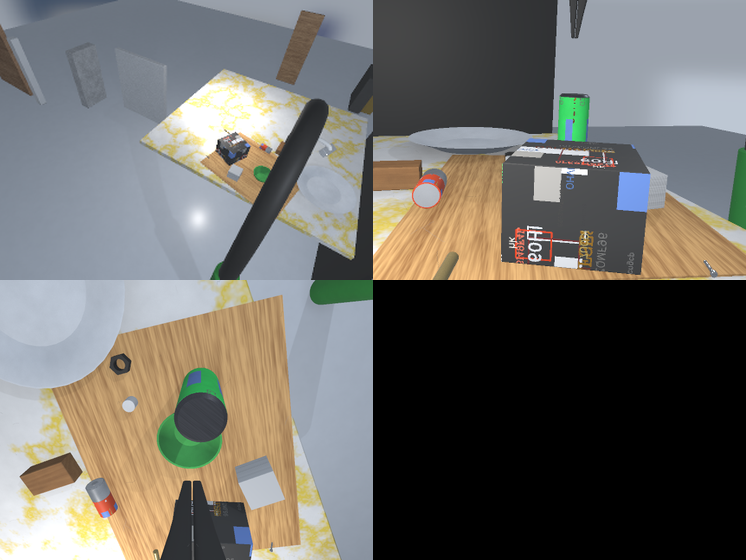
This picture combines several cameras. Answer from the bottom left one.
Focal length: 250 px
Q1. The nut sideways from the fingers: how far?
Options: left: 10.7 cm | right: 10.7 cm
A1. left: 10.7 cm

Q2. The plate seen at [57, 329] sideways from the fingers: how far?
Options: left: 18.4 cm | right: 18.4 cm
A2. left: 18.4 cm

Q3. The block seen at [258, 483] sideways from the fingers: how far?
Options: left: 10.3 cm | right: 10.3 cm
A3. right: 10.3 cm

